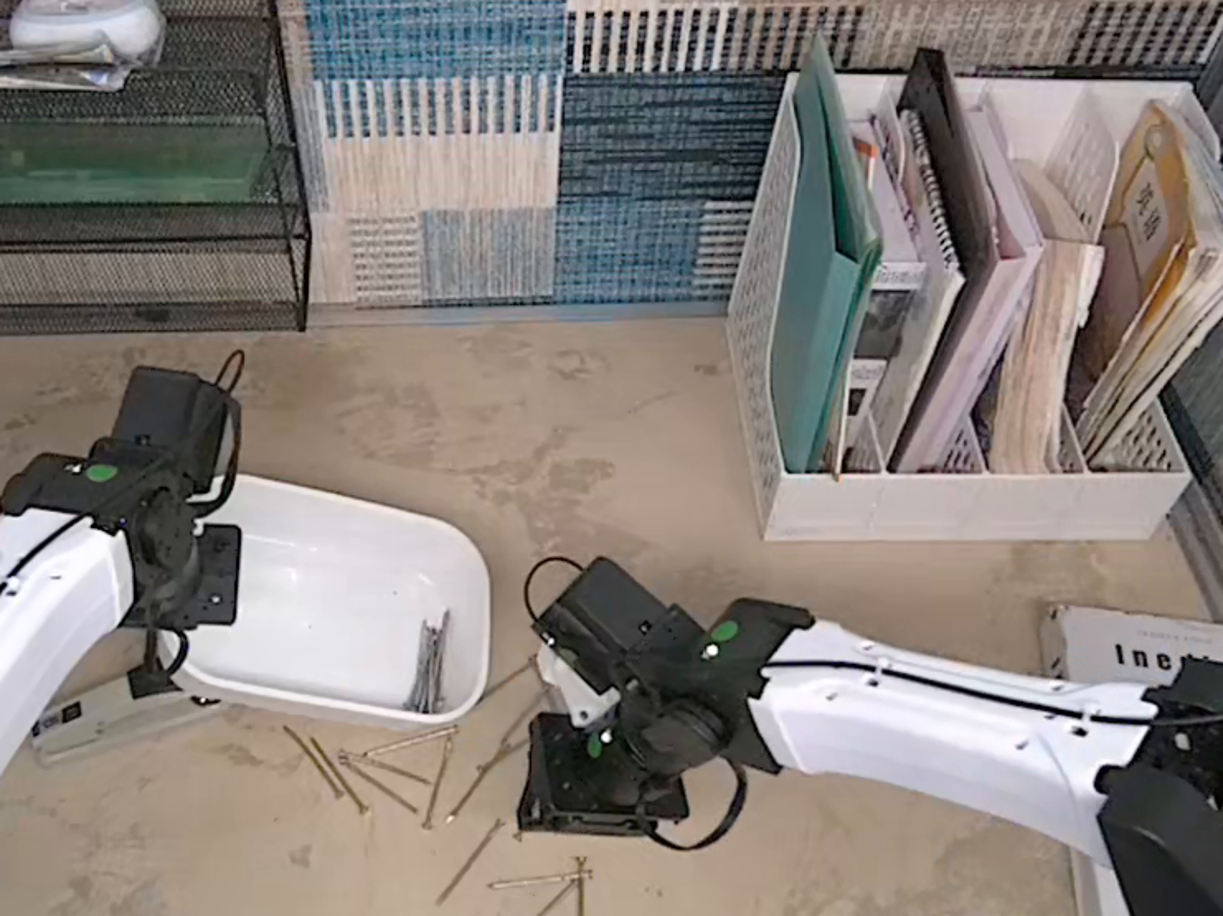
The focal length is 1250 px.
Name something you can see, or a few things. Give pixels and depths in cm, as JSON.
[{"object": "green folder in organizer", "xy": [826, 261], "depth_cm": 83.3}, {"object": "steel nail", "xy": [487, 837], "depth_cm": 90.4}, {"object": "steel nail lower pair", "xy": [581, 868], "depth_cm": 88.6}, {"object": "steel nail", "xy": [289, 731], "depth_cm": 95.0}, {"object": "white desktop file organizer", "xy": [936, 286], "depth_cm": 89.4}]
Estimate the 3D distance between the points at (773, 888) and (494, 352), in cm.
54.7
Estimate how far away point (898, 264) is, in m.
0.912
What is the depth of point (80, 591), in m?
0.570
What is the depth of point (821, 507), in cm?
102.1
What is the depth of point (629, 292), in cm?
126.4
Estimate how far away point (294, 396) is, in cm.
117.3
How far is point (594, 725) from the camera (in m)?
0.766
